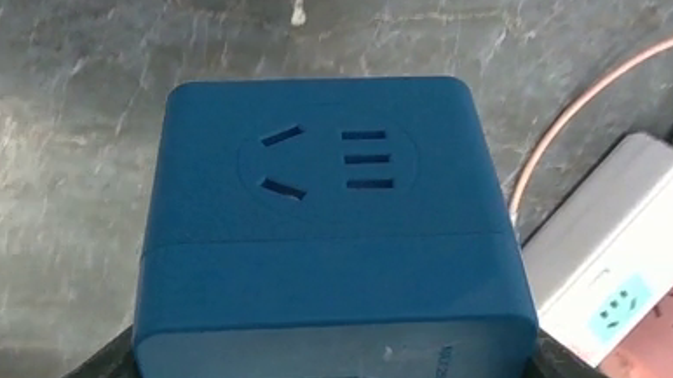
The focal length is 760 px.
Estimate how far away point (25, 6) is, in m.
0.165
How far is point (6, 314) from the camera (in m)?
0.206
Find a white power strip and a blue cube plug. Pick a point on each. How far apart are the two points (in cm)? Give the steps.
White power strip: at (628, 234), depth ≈ 30.5 cm
Blue cube plug: at (335, 330), depth ≈ 10.4 cm
Gap in the image plane ≈ 11.7 cm
Depth gap = 30.5 - 10.4 = 20.1 cm
Total distance = √(gap in the image plane² + depth gap²) = √(11.7² + 20.1²) = 23.3 cm
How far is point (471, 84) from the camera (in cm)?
25.2
